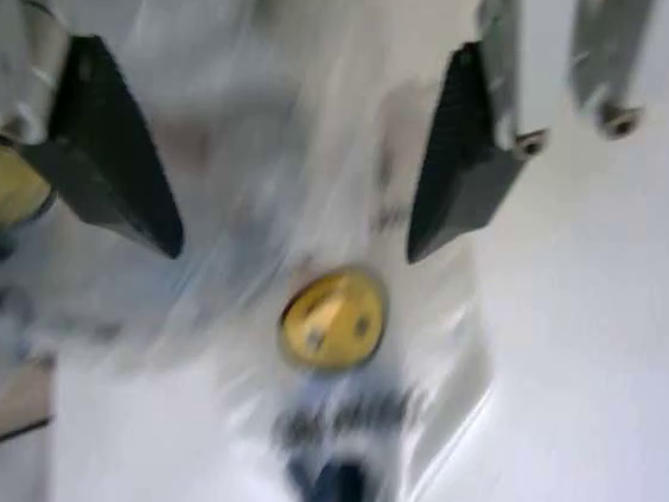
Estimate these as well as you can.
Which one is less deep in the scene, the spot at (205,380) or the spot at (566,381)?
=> The spot at (566,381).
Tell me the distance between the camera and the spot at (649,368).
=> 0.329 metres.
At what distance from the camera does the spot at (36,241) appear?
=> 0.238 metres.
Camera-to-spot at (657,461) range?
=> 0.319 metres.
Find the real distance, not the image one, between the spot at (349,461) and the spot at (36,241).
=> 0.315 metres.
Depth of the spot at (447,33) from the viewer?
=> 0.439 metres.
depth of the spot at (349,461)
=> 0.407 metres.
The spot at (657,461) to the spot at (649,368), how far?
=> 0.054 metres.
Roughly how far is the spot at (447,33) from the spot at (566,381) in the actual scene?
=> 0.299 metres.
